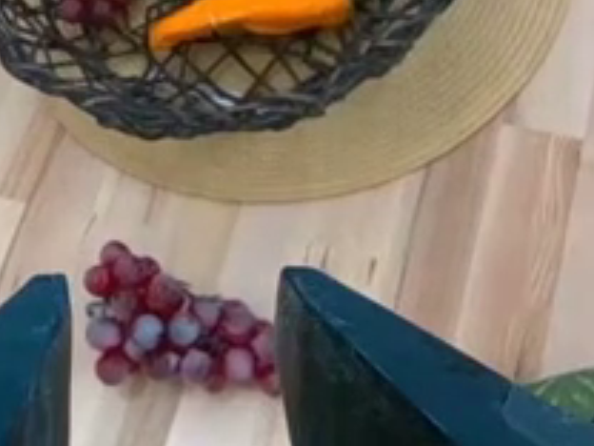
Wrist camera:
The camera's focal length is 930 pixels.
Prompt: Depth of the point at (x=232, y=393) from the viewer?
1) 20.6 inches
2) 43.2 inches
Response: 1)

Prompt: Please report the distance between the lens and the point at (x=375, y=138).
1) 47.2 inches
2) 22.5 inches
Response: 2)

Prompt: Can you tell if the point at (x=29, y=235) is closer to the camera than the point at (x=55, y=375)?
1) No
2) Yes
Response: 1)

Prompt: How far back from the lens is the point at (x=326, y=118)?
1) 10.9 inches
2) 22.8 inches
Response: 2)

